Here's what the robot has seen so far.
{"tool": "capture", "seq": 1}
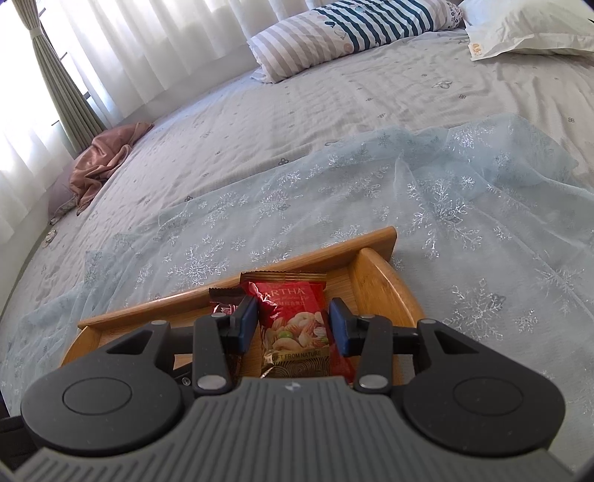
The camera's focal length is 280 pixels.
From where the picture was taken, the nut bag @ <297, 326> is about 133 mm away.
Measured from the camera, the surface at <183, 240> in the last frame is 328 mm away.
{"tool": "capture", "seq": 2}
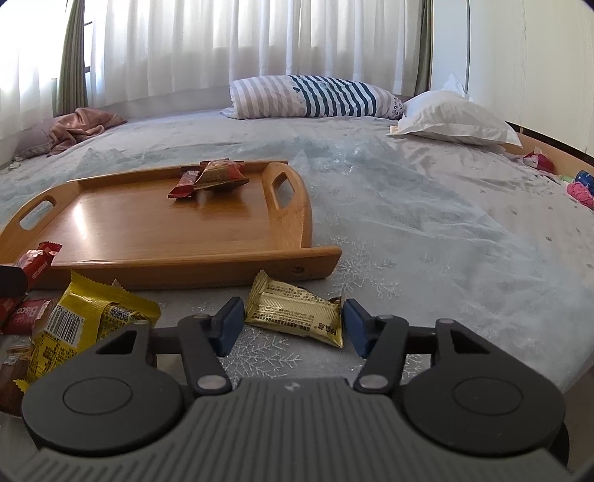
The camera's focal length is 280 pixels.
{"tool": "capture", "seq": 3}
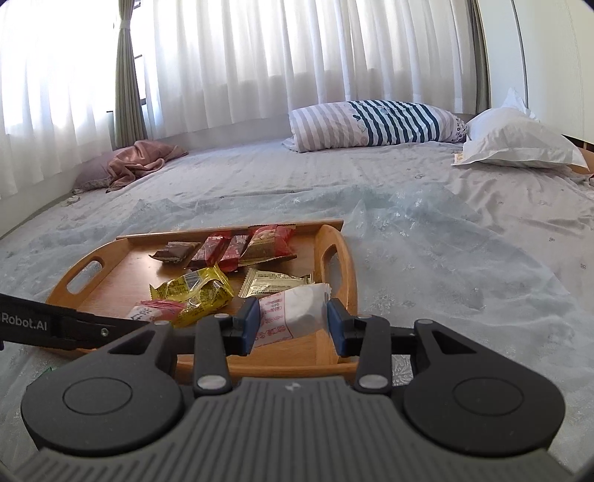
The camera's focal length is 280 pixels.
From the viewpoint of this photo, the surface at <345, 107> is 1231 mm away.
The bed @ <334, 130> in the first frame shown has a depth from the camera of 395 mm.
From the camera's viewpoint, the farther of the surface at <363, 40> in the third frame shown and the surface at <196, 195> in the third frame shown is the surface at <363, 40> in the third frame shown.
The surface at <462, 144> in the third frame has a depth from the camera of 1093 mm.
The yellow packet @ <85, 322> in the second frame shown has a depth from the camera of 108 mm.
